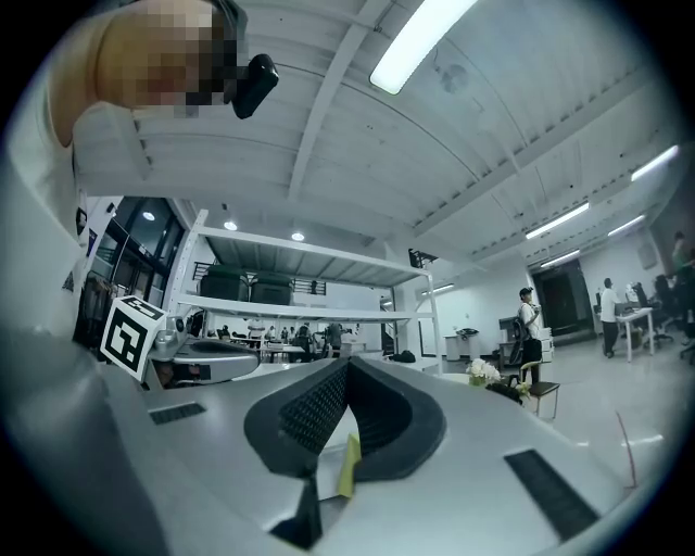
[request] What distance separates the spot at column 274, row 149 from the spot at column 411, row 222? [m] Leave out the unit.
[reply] 2.08
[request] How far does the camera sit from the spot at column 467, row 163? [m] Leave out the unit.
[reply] 1.35
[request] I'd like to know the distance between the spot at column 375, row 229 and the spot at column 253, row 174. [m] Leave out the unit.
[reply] 1.66
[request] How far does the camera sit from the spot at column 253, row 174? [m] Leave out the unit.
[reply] 1.50
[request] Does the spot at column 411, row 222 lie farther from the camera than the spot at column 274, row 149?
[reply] yes
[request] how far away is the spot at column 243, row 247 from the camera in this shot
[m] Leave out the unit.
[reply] 1.05
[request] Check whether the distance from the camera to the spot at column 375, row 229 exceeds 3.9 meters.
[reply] no
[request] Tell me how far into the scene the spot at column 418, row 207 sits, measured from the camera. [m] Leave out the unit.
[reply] 2.10
